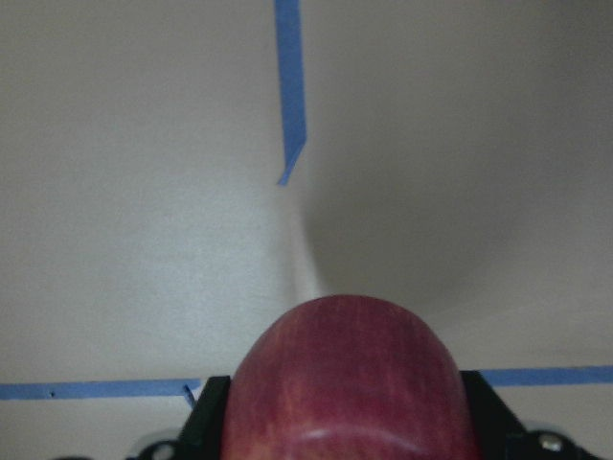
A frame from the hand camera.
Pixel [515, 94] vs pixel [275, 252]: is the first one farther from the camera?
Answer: no
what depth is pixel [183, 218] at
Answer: 19.8cm
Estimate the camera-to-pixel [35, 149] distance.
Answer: 19.4cm
